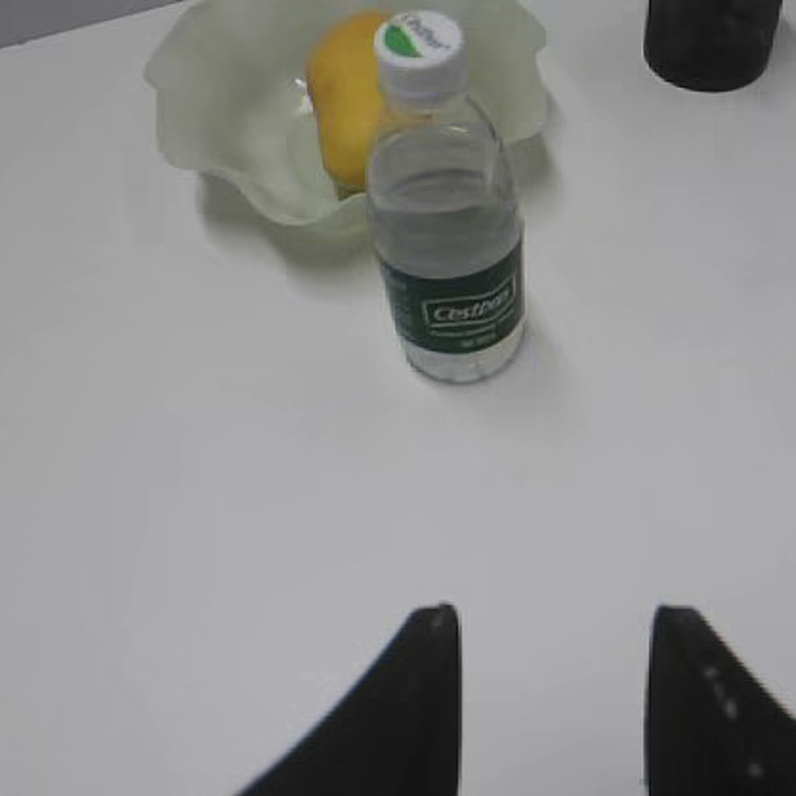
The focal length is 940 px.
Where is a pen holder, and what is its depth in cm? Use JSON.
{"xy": [712, 39], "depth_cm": 53.6}
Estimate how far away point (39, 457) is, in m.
0.43
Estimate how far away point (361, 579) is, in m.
0.39
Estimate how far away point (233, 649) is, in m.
0.38
